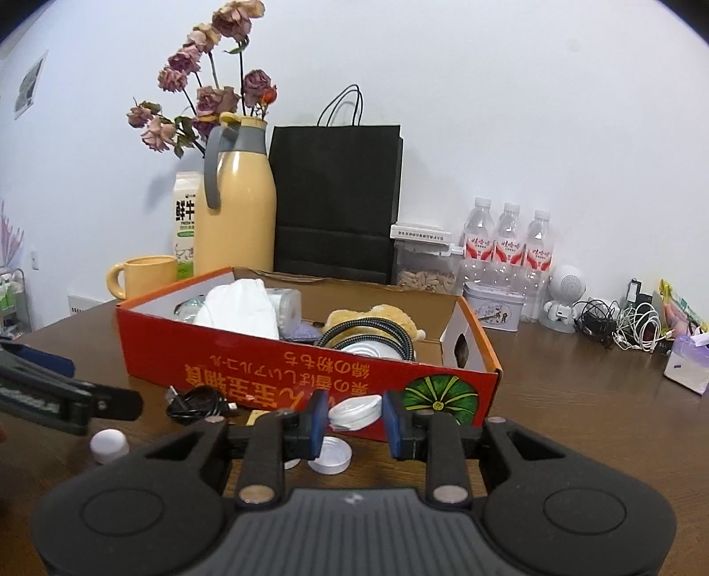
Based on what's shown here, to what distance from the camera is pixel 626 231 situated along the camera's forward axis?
0.534m

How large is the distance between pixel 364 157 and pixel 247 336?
429mm

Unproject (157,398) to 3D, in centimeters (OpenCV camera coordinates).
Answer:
(-17.4, 6.9, 24.6)

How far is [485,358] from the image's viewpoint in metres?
0.237

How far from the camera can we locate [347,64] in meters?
0.565

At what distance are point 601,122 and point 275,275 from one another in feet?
2.498

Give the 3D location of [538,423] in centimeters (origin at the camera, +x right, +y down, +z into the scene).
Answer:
(17.4, 9.8, 26.7)

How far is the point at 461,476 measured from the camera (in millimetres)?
62

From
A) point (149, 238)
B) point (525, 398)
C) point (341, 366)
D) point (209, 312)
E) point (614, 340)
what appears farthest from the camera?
point (149, 238)

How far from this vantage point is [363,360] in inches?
8.33

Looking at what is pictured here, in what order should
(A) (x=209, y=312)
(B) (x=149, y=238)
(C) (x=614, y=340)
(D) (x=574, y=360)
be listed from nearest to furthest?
(A) (x=209, y=312) → (D) (x=574, y=360) → (C) (x=614, y=340) → (B) (x=149, y=238)

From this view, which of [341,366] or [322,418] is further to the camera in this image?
[341,366]

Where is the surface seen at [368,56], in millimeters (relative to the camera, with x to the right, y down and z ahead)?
(30, -574, 550)

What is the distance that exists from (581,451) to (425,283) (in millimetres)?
376

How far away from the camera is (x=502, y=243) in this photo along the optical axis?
574mm

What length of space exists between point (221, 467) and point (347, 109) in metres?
0.715

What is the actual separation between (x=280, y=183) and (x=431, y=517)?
24.45 inches

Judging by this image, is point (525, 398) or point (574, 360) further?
point (574, 360)

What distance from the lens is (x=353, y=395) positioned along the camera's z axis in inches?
8.77

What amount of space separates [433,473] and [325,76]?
0.777m

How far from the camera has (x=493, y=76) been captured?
510mm

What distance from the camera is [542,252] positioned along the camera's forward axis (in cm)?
55.2

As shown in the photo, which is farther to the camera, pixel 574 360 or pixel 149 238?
pixel 149 238
